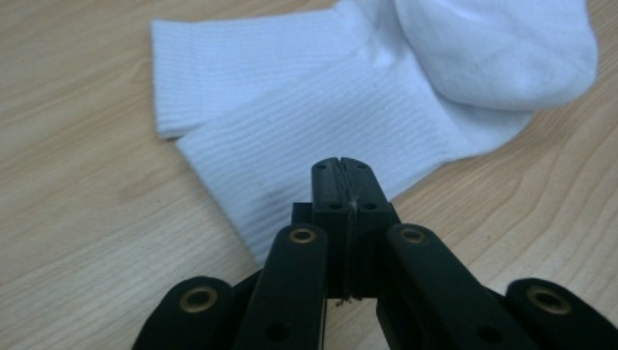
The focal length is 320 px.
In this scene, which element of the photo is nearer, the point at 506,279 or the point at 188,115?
the point at 506,279

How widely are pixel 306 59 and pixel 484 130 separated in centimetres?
9.6

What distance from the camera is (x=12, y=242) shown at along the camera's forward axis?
121mm

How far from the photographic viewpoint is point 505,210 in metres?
0.14

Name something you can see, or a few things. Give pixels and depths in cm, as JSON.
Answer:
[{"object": "ribbed cuffs", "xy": [292, 137], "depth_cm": 14.0}]

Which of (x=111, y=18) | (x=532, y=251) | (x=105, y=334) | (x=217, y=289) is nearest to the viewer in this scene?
(x=217, y=289)

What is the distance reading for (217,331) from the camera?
0.169 ft

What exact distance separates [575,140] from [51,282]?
0.778 feet

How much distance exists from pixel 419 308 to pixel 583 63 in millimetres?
148

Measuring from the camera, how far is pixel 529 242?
13.2 centimetres

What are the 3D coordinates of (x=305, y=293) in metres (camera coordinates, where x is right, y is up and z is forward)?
(-0.001, -0.021, 0.056)

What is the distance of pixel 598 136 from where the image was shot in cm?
15.7

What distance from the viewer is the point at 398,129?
149 mm

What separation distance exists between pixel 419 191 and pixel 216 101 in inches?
4.10

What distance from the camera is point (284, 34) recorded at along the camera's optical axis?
177mm

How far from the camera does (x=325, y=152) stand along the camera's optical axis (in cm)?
13.3

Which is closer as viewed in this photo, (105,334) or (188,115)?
(105,334)

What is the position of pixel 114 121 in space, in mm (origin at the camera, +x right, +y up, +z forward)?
(-91, 25, 147)
